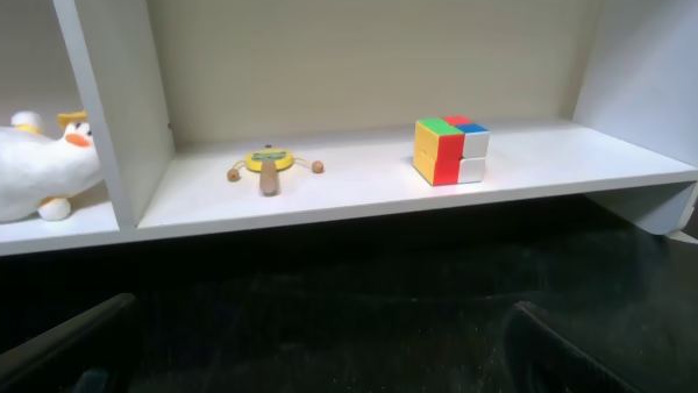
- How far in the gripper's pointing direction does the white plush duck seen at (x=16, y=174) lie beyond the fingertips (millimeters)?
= 191
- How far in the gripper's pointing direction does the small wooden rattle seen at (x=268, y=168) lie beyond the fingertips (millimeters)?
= 271
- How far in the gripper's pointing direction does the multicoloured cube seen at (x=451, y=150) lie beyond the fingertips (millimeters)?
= 241
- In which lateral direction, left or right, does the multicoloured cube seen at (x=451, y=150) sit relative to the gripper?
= right
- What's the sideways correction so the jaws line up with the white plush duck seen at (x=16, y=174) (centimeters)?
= left by 24.7
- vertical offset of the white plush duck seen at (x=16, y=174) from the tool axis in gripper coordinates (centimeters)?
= down by 6.0
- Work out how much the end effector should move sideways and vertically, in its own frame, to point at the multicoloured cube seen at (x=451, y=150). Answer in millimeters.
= right by 109 and down by 57
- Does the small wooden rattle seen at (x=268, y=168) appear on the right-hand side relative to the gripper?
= nope
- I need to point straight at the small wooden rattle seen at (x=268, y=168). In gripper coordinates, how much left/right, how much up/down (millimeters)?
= left by 61 and down by 90
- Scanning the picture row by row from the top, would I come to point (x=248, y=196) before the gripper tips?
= yep
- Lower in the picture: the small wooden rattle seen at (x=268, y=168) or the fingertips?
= the fingertips
